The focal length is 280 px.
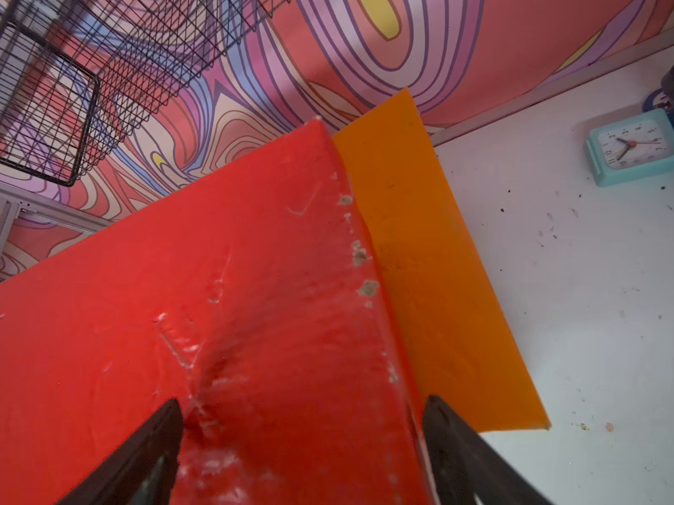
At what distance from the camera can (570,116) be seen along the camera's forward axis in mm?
425

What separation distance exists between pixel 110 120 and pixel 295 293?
19.18 inches

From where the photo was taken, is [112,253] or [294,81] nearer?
[112,253]

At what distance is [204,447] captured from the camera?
4.00 inches

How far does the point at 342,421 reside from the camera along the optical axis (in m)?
0.095

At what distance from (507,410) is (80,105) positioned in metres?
0.595

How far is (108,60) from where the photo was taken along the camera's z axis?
0.338 meters

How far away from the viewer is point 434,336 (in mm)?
201

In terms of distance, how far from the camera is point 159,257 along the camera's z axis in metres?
0.135

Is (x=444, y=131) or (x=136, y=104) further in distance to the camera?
(x=444, y=131)

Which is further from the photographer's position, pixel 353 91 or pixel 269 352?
pixel 353 91

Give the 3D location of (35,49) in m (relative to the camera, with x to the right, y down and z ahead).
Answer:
(-0.377, -0.236, 0.310)

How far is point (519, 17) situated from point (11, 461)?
1.877 feet

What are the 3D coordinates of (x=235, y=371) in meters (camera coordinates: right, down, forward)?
(-0.041, 0.044, 0.108)

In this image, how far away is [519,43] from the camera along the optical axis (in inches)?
15.41

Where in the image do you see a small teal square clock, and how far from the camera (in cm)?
(632,148), 36.3 cm

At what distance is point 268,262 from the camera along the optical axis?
0.393ft

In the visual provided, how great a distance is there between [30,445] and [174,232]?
0.120 metres
